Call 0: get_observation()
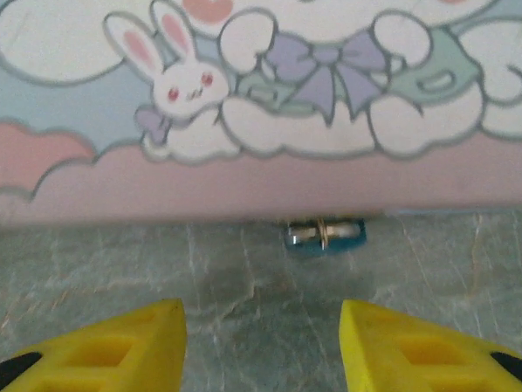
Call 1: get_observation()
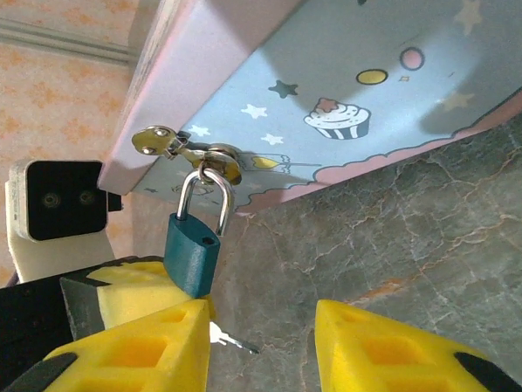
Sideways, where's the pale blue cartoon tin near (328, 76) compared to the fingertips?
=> 15 millimetres right or so.
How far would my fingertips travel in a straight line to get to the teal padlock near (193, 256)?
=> 39 millimetres, roughly.
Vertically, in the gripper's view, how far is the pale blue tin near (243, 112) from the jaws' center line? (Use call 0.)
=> 58 millimetres up relative to the gripper axis.
